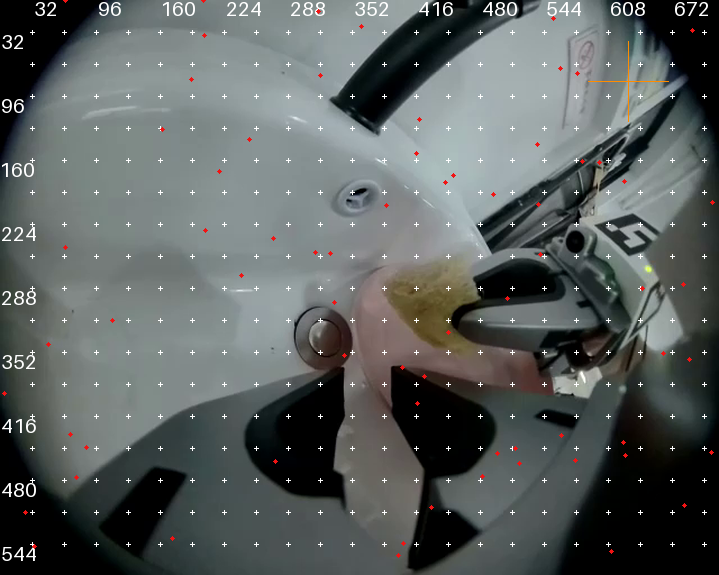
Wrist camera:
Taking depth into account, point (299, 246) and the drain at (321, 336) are eight centimetres apart.
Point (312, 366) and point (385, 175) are sixteen centimetres apart.
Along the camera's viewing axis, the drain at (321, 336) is fifteen centimetres out.
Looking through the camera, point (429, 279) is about ten centimetres away.
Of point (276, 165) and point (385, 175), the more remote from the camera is point (385, 175).
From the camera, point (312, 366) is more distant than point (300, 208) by four centimetres.
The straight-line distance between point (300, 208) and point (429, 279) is nine centimetres.
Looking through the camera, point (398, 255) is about twenty-one centimetres away.
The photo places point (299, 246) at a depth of twelve centimetres.
